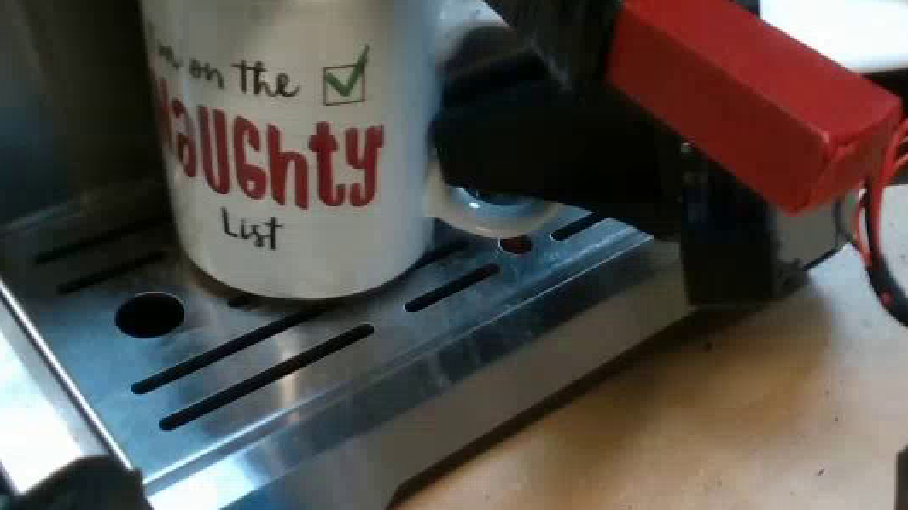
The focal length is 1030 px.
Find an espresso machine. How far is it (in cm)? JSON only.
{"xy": [272, 423], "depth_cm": 27.5}
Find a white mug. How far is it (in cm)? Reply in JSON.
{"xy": [302, 36], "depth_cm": 24.9}
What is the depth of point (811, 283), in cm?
42.9
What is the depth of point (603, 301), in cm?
33.3
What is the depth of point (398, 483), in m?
0.305
